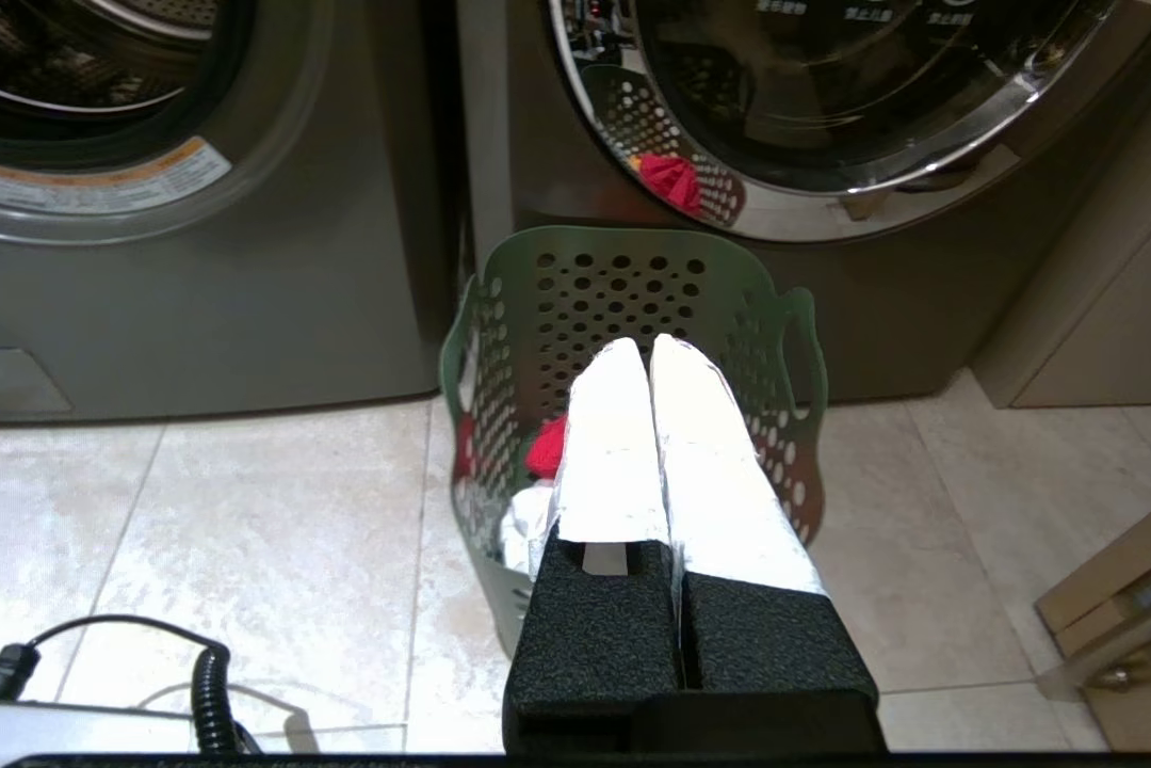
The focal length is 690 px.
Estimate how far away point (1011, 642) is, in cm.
76.3
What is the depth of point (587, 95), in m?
0.597
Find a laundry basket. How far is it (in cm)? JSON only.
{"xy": [580, 286], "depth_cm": 74.0}
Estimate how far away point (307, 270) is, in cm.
73.6
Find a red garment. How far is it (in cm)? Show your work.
Position in the image: (665, 172)
Endpoints: (640, 155), (699, 195)
Apparent size = √((699 - 640)² + (195 - 155)²) = 71 px
Real size ≈ 7.0 cm
Depth = focal length × real size / apparent size = 690 × 7.0 / 71 = 68.0 cm
